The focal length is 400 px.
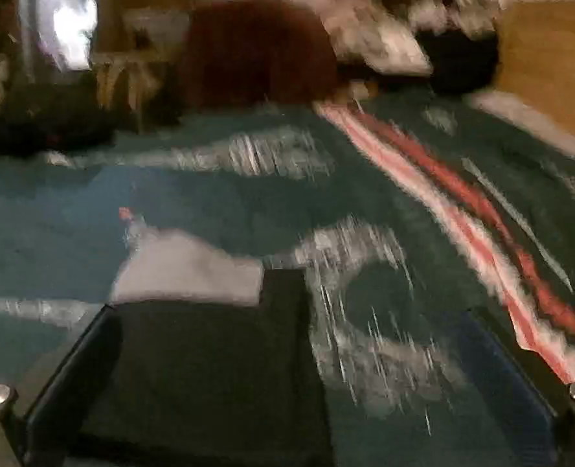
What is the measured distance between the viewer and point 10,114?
0.929 metres

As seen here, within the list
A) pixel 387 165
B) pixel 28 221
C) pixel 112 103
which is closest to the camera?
pixel 28 221

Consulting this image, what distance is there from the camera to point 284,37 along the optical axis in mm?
1447

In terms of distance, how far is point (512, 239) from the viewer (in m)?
0.567

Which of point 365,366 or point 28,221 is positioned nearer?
point 365,366

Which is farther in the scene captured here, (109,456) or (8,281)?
(8,281)

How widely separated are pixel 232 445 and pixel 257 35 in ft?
4.860

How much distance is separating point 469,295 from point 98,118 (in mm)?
1036

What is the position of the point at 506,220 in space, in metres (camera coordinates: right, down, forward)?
(0.367, -0.015, 0.599)

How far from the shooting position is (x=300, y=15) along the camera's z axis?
144.0 cm

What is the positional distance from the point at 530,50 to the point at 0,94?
8.594 ft

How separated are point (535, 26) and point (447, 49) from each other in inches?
14.08

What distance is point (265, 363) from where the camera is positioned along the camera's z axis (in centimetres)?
40.9

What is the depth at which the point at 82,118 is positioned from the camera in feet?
3.246

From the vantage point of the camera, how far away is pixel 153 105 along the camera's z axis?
1.133 m

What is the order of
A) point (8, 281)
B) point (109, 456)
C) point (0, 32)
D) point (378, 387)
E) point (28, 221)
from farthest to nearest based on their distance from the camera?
point (0, 32), point (28, 221), point (8, 281), point (378, 387), point (109, 456)

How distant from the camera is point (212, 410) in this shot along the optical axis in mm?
354

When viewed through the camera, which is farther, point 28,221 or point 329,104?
point 329,104

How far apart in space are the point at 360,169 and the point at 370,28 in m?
0.974

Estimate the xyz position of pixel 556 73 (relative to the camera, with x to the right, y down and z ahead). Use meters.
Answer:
(0.845, -0.478, 0.967)

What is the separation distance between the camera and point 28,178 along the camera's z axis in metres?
0.826

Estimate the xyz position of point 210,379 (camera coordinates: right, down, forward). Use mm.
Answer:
(-79, 151, 387)

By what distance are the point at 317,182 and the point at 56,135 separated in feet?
2.423
